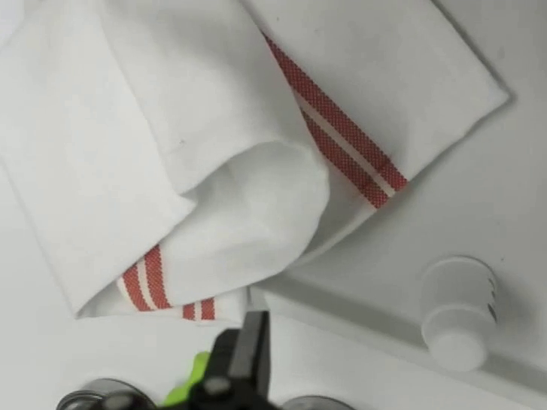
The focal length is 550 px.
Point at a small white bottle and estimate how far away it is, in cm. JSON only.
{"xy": [458, 280], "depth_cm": 31.6}
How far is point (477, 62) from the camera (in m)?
0.279
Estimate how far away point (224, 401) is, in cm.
11.1
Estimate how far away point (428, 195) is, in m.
0.324
